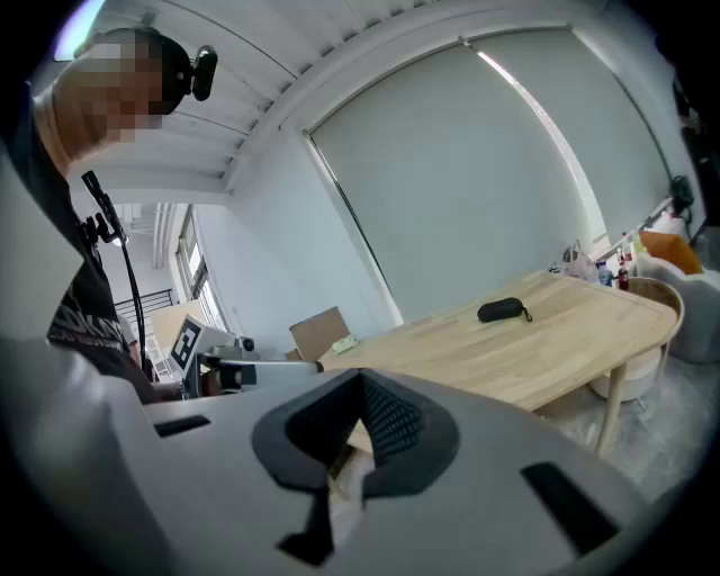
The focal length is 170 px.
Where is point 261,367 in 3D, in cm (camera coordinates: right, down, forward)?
(-8.9, 7.7, 13.1)

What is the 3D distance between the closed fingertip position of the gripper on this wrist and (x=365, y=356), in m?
0.749

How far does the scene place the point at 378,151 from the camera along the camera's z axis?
1.039 meters

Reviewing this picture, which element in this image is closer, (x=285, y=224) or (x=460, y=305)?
(x=460, y=305)

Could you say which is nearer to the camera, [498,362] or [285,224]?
[498,362]

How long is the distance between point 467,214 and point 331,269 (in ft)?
3.162

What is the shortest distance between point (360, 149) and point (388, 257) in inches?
33.61

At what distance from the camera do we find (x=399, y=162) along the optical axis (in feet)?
3.298

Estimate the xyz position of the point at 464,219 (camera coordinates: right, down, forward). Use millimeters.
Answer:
(658, -392, 933)

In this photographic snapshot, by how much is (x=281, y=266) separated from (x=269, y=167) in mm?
871

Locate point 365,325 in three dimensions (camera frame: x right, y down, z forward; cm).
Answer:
(3.7, 30.1, 114.6)

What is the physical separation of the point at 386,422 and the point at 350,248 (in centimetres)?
103.1

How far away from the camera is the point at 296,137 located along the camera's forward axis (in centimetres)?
103.5

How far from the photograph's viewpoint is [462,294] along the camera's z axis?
1022mm

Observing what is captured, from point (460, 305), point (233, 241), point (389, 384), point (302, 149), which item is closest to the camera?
point (389, 384)

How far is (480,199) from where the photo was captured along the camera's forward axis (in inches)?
34.01

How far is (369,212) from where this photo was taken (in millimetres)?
1164

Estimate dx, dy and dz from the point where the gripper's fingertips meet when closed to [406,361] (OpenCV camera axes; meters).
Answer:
(0.175, 0.232, 0.454)

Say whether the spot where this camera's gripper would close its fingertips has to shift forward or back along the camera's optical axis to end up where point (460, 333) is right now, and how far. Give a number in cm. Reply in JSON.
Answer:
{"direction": "forward", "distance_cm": 44.3}

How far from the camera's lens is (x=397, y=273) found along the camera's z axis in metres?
1.166

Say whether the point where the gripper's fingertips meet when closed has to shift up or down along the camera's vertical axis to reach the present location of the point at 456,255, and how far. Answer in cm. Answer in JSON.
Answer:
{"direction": "up", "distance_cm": 22.2}

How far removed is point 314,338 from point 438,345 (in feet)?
3.472

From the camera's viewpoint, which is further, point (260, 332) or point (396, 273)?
point (260, 332)

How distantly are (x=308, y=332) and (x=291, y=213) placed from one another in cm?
96.5

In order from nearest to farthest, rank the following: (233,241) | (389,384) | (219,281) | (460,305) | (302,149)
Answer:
(389,384) < (460,305) < (302,149) < (233,241) < (219,281)

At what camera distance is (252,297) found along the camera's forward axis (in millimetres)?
1575

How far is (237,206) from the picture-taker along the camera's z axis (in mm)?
1414
